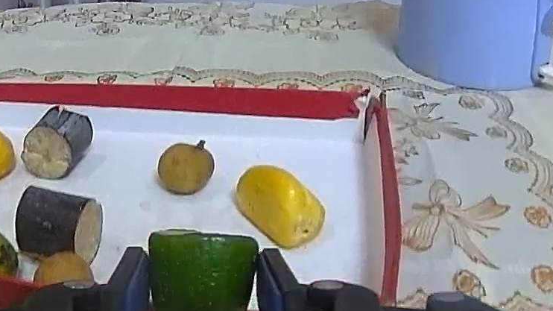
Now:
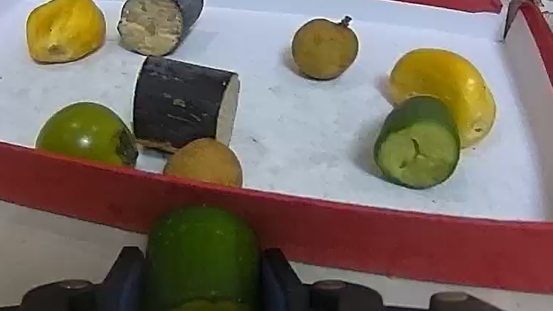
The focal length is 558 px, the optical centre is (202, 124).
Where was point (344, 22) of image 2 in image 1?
[200, 144]
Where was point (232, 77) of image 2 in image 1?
[89, 203]
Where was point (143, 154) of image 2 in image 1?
[24, 262]
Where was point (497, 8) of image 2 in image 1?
[354, 113]
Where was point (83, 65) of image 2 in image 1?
out of view
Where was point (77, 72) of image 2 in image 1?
out of view
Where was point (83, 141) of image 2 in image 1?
out of view
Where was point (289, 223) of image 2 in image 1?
out of view
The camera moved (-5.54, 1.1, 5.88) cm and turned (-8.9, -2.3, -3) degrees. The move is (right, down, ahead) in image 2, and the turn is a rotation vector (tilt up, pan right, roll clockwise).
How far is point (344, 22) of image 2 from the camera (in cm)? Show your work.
In image 1: (200, 144)
Lens distortion: too large to triangulate
Depth ≈ 25.4 cm
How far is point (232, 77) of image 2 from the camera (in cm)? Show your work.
In image 1: (89, 203)
Lens distortion: small
Corrected for the turn = (89, 203) rotated by (8.9, 2.3, 3) degrees = (111, 110)
Parallax in x = 111 - 232 = -121 px
Pixels from centre = 111 - 202 = -91 px
Depth = (focal length × move right - pixels from centre × move ahead) / parallax = (558 × (-5.54) - (-91) × 5.88) / (-121) = (-3091.32 - (-535.08)) / (-121) = -2556.24 / (-121) = 21.1 cm
